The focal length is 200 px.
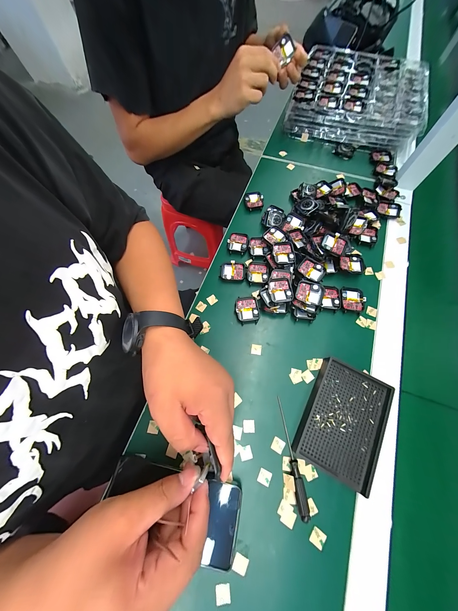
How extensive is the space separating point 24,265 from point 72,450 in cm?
19.9

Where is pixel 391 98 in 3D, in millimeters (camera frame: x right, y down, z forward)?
(363, -464, 456)

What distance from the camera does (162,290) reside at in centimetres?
28.1

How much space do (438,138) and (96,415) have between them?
26.63 inches

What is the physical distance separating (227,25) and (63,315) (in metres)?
0.758

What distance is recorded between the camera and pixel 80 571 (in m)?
0.140

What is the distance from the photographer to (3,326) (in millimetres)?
144

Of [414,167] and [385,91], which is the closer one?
[414,167]

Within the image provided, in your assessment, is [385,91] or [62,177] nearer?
[62,177]

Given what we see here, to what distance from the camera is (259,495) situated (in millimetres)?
256

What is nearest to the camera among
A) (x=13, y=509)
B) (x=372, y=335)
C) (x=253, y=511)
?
(x=13, y=509)

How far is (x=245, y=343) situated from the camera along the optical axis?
1.077ft

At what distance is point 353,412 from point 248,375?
0.488 ft

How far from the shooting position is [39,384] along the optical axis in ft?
0.568

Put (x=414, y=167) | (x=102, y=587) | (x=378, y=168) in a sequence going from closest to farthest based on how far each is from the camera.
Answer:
1. (x=102, y=587)
2. (x=414, y=167)
3. (x=378, y=168)

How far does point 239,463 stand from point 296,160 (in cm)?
61.0

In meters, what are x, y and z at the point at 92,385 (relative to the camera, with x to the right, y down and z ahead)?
(-0.156, 0.091, 0.232)

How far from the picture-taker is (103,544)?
147 mm

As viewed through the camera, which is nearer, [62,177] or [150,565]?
[150,565]

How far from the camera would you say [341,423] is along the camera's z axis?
0.270 metres

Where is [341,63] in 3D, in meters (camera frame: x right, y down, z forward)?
(0.273, -0.590, 0.495)

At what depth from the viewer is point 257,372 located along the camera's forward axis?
312 mm

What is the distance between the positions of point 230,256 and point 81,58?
262.0 cm
